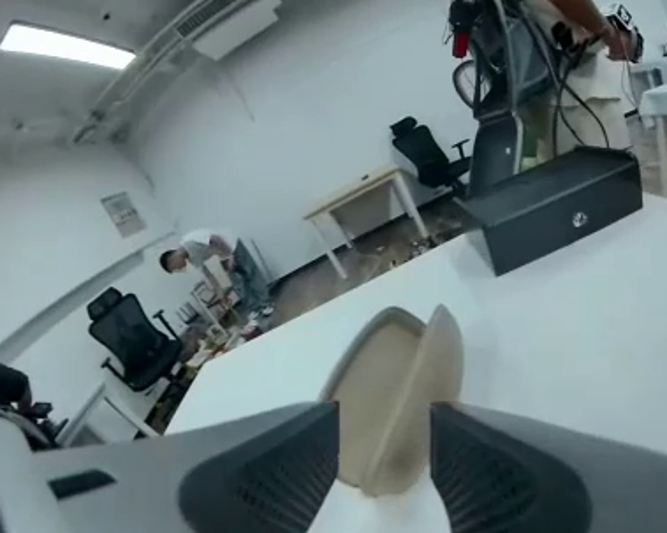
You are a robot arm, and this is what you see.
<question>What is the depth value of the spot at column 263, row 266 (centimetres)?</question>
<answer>380.1 centimetres</answer>
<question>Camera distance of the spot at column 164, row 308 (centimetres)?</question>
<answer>304.2 centimetres</answer>
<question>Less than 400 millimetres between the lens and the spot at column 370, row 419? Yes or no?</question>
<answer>Yes</answer>
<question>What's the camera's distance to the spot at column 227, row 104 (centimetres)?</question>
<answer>302.4 centimetres</answer>
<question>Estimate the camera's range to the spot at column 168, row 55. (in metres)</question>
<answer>2.331 metres</answer>
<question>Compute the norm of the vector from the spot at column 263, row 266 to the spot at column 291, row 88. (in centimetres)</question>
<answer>234.8 centimetres</answer>
